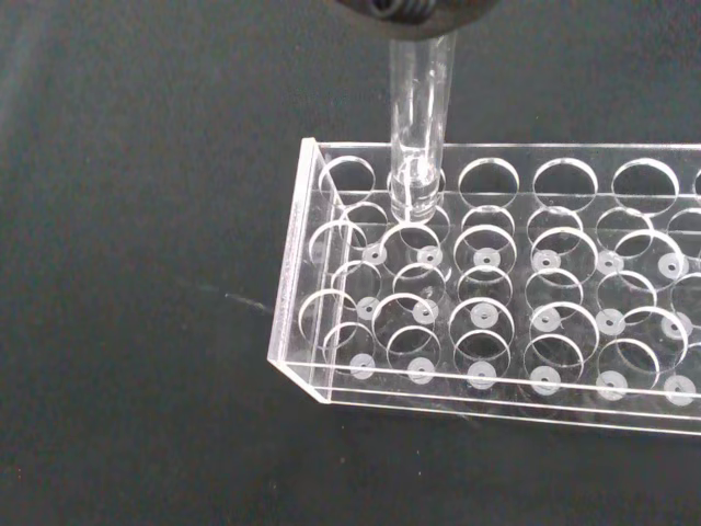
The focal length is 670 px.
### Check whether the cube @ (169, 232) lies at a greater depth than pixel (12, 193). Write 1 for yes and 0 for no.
I'd need a view that shows the cube, and this one doesn't.

